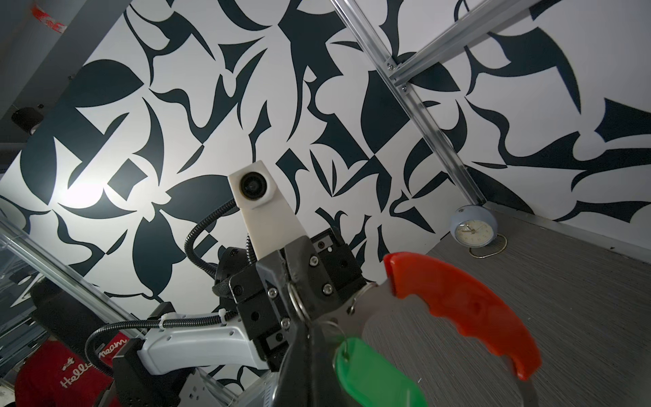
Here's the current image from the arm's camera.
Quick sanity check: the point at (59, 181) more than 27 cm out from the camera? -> Yes
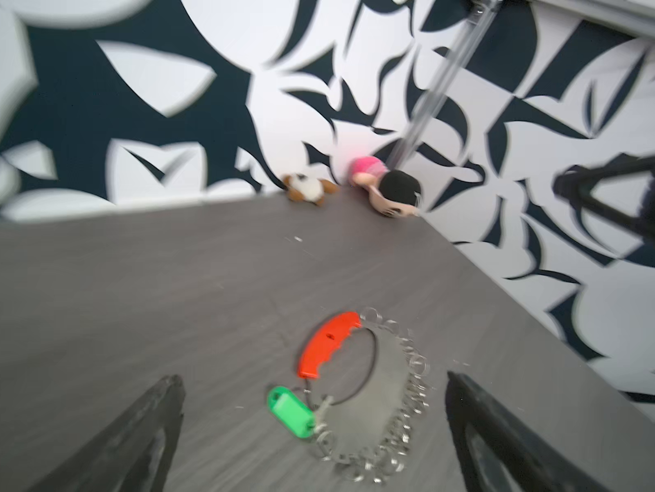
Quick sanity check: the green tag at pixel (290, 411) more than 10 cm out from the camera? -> Yes
